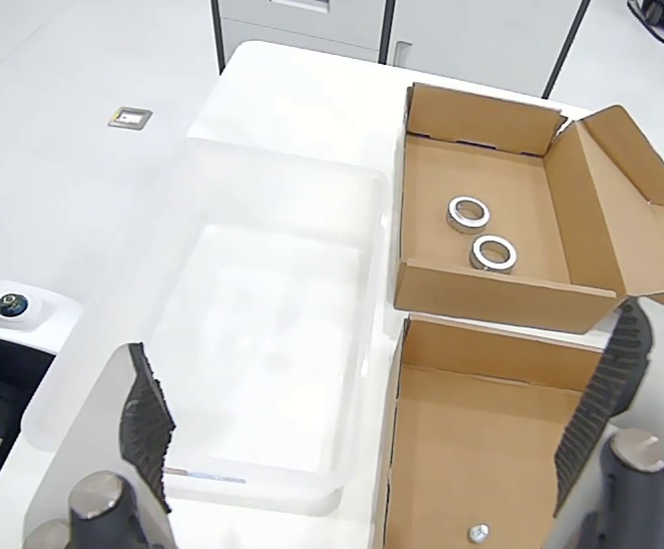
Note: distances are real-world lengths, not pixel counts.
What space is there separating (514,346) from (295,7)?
91.2cm

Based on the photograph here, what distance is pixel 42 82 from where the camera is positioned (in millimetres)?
1995

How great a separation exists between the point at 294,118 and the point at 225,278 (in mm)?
289

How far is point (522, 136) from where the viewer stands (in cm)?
65.0

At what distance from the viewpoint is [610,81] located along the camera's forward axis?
2.394m

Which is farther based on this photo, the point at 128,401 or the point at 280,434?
the point at 280,434

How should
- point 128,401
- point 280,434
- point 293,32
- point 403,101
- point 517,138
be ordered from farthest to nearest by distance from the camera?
point 293,32 → point 403,101 → point 517,138 → point 280,434 → point 128,401

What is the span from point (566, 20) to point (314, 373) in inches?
35.29

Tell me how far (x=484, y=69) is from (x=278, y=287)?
796 mm

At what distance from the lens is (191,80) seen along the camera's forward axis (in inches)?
81.61

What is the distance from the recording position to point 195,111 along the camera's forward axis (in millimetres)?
1939

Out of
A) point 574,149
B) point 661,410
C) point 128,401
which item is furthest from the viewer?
point 574,149

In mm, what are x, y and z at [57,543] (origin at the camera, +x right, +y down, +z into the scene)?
(-45, 44, 78)

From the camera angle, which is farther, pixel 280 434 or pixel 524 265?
pixel 524 265

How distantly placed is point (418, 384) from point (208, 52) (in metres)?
2.168

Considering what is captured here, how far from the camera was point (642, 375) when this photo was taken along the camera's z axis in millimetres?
80

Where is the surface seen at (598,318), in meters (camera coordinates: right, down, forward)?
(0.261, 0.044, 0.447)

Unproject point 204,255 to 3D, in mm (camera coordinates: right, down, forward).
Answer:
(-132, -17, 505)

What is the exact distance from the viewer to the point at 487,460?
0.378 m

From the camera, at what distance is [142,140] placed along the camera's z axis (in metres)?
1.810

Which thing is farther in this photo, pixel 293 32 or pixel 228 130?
pixel 293 32

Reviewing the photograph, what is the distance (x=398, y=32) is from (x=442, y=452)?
908 millimetres

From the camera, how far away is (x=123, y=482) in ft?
0.273
